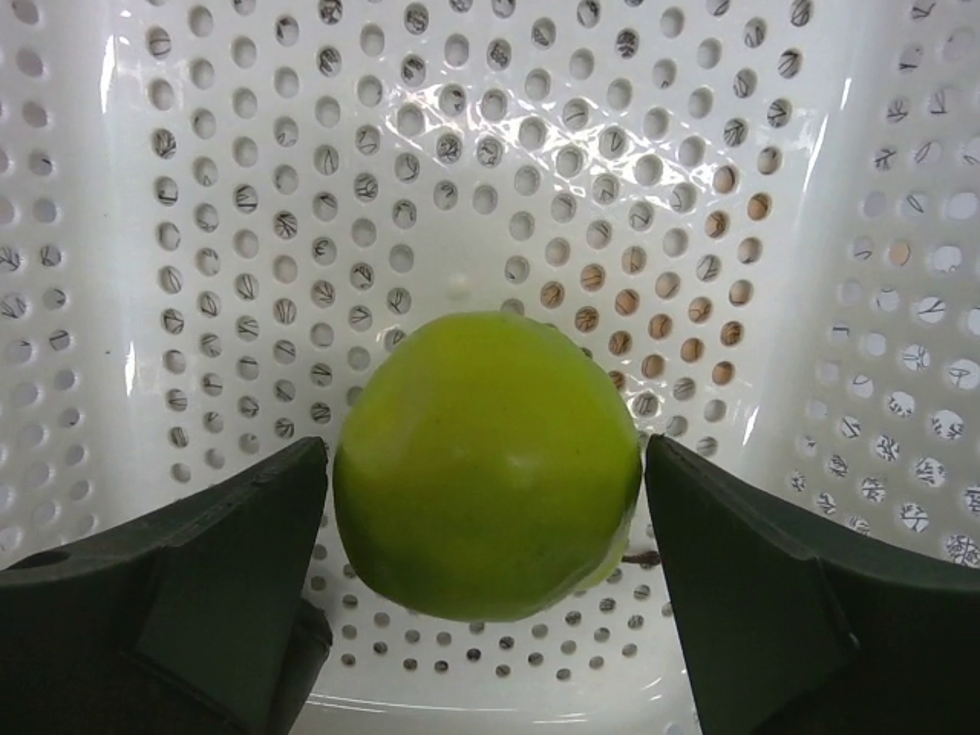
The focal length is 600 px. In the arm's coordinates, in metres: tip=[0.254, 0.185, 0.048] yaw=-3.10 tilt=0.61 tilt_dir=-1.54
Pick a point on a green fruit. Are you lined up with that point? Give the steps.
Green fruit: at (487, 466)
Where the gripper would land, going straight down: (484, 451)
Gap right in the image ≈ 0.001 m
Gap up in the image ≈ 0.009 m (measured parallel to the ground, though from here the point appears below the landing spot)
Image right, in the arm's axes = (cos(yaw), sin(yaw)) = (cos(-3.10), sin(-3.10)) = (-0.999, -0.042)
Image up, in the arm's axes = (-sin(yaw), cos(yaw)) = (0.042, -0.999)
Move = gap right · image right + gap up · image up = 0.001 · (-0.999, -0.042) + 0.009 · (0.042, -0.999) = (-0.001, -0.009) m
Goal = tip + move = (0.254, 0.185) + (-0.001, -0.009) = (0.253, 0.176) m
Distance to move = √((-0.001)² + (-0.009)²) = 0.009 m
Lined up (within 0.02 m)? 0.009 < 0.02, so yes
